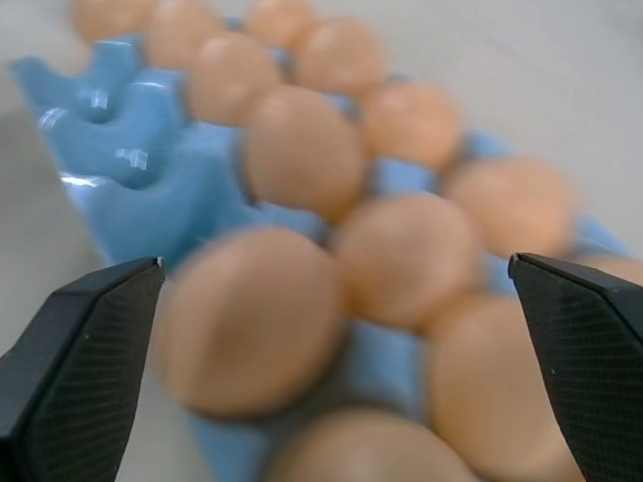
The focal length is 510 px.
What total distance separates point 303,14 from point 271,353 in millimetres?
174

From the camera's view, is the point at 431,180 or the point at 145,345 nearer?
the point at 145,345

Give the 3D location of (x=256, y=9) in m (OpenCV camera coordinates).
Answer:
(-0.030, -0.108, 0.234)

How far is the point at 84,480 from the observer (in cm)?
6.6

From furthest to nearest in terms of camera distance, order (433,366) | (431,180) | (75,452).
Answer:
(431,180)
(433,366)
(75,452)

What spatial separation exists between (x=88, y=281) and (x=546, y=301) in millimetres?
77

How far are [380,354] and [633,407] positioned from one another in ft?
0.239

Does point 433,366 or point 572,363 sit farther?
point 433,366

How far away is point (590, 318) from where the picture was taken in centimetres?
7.6

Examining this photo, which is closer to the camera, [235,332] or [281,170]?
[235,332]

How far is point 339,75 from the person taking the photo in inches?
8.26

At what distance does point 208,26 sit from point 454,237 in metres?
0.151

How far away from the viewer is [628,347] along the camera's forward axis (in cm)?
6.7

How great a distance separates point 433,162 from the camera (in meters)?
0.187

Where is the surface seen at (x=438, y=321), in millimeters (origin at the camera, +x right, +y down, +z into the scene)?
(31, 21, 134)

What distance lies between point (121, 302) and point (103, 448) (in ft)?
0.069

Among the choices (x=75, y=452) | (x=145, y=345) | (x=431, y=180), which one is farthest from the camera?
(x=431, y=180)

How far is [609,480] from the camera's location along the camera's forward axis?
73mm

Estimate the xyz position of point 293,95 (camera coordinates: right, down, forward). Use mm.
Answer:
(-10, -50, 175)

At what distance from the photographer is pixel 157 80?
202 mm

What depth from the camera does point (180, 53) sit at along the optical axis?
21.4cm

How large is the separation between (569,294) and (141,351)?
0.237 feet

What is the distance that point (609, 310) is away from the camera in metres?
0.071
